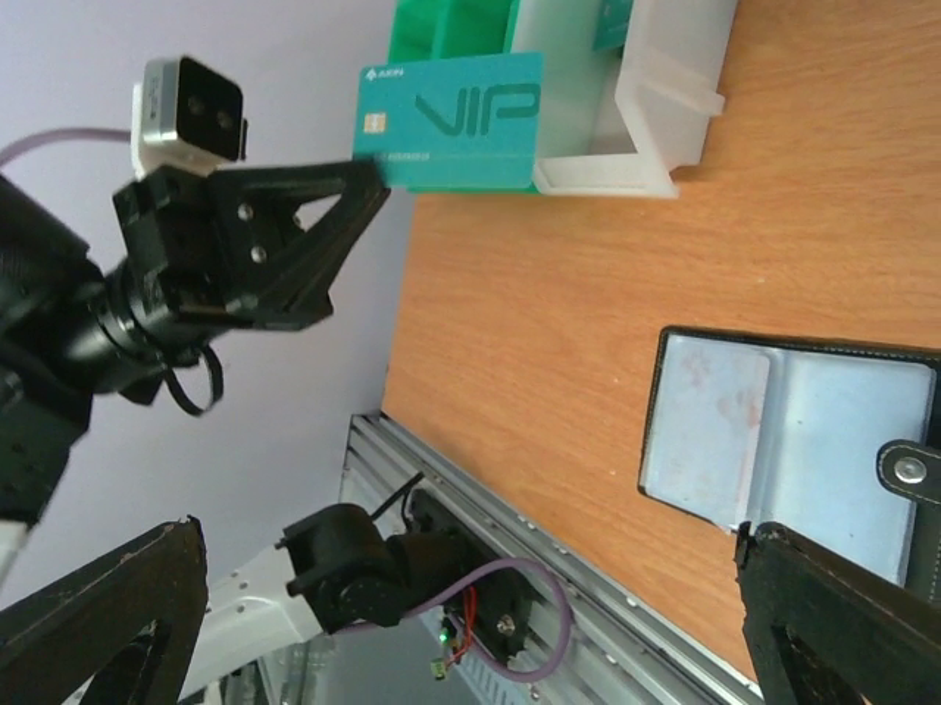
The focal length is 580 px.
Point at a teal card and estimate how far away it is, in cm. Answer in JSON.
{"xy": [446, 124], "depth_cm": 24.0}
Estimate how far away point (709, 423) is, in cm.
31.0
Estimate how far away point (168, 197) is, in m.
0.240
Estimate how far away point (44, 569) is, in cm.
64.2
